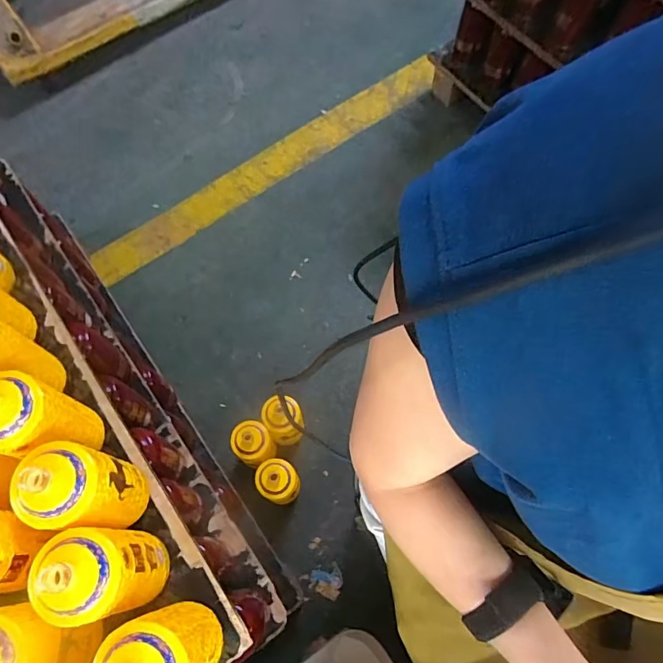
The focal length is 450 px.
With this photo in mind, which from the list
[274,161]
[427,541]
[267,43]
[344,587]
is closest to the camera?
[427,541]

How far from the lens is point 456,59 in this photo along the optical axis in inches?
62.32

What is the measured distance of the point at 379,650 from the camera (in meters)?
0.68

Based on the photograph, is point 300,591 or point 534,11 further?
point 534,11

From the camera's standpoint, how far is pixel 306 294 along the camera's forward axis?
1.32 metres

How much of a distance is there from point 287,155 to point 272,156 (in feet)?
0.17

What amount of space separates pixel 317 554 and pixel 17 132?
1556mm

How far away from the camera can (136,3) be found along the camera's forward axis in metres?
1.71

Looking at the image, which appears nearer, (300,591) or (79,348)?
(79,348)

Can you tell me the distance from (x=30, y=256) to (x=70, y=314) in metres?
0.15

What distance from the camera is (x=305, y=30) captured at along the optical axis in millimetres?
1866

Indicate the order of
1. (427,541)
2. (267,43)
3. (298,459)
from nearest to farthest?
(427,541) → (298,459) → (267,43)

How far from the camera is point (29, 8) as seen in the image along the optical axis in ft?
6.25

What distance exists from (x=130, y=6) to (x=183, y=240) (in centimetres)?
89.1

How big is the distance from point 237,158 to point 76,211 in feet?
1.88

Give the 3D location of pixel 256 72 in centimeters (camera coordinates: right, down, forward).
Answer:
(-27.5, -88.5, 173.4)

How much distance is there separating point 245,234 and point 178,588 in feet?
3.52

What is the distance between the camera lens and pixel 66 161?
1501 millimetres

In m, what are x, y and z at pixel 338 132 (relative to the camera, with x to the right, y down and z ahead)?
(0.016, -0.632, 1.606)

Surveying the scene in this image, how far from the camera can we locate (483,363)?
16.3cm

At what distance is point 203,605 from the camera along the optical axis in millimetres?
490

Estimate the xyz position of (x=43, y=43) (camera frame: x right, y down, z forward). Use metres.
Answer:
(-0.935, -0.903, 1.560)

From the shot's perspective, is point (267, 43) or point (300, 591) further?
point (267, 43)
